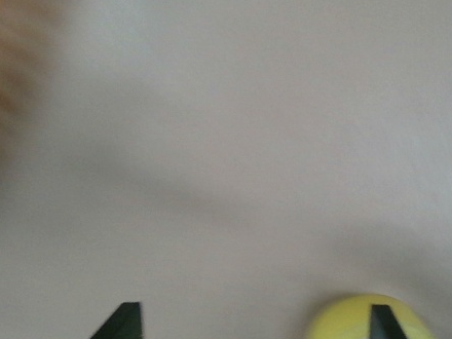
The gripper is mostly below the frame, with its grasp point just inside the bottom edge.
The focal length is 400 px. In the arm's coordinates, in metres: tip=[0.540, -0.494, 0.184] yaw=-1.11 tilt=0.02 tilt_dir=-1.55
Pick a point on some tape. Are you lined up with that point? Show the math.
Tape: at (340, 330)
Spot straight below the gripper: (265, 228)
Gap right in the picture: about 0.061 m
Gap up in the picture: about -0.078 m
Picture right, in the arm's axes = (cos(yaw), sin(yaw)) = (cos(-1.11), sin(-1.11)) = (0.445, -0.896)
Picture up, in the arm's axes = (-sin(yaw), cos(yaw)) = (0.896, 0.445)
Move = gap right * picture right + gap up * picture up = 0.061 * (0.445, -0.896) + (-0.078) * (0.896, 0.445) = (-0.043, -0.089) m
Target = tip + move = (0.540, -0.494) + (-0.043, -0.089) = (0.497, -0.583) m
Length of the move = sqrt((-0.043)^2 + (-0.089)^2) = 0.099 m
Lined up (within 0.02 m)? 0.099 >= 0.02, so no
